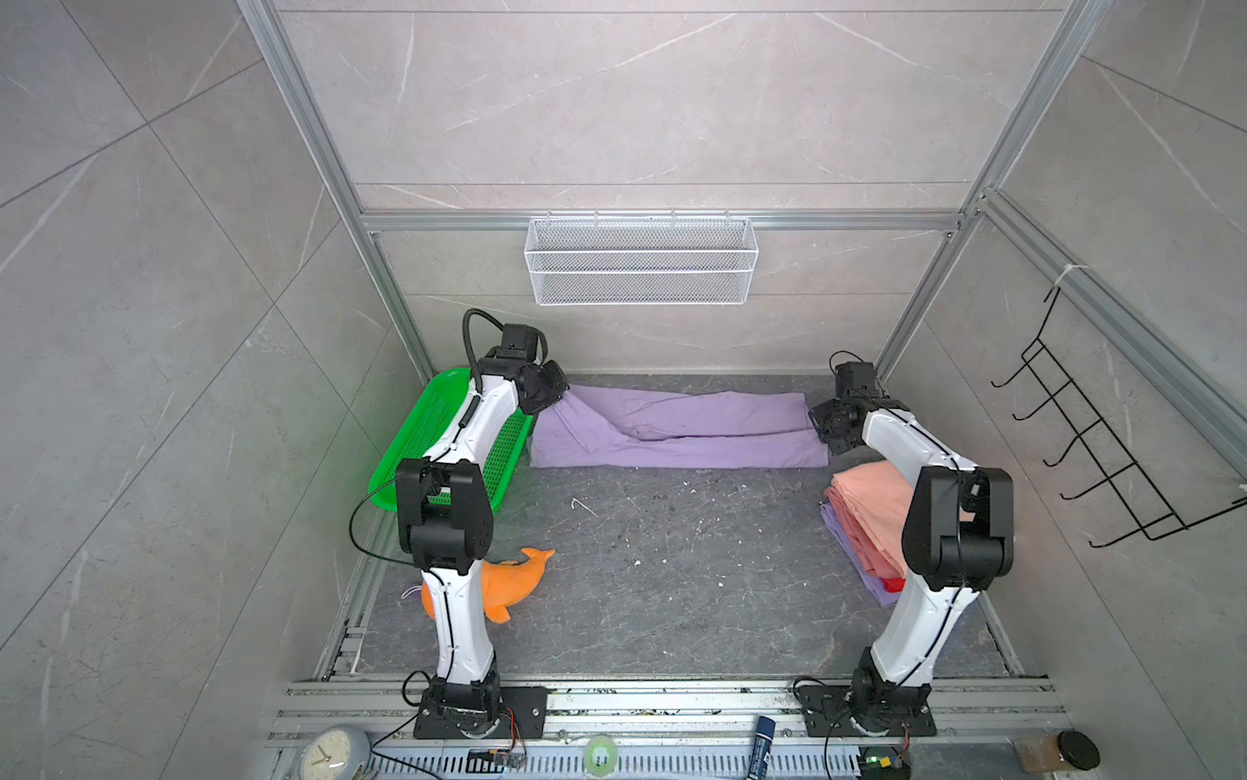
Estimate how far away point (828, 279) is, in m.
1.056
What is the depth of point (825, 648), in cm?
81.4
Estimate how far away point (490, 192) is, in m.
0.901
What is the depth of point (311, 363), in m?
0.827
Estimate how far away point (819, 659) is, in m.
0.803
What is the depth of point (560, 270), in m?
0.899
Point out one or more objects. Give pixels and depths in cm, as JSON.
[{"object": "black wire hook rack", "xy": [1040, 355], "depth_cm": 77.3}, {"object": "white analog clock", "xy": [343, 753], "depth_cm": 68.1}]
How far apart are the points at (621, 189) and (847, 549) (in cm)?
81.4
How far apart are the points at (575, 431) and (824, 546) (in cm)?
55.3
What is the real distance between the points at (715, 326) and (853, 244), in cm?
33.8
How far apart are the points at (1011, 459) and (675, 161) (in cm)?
81.6
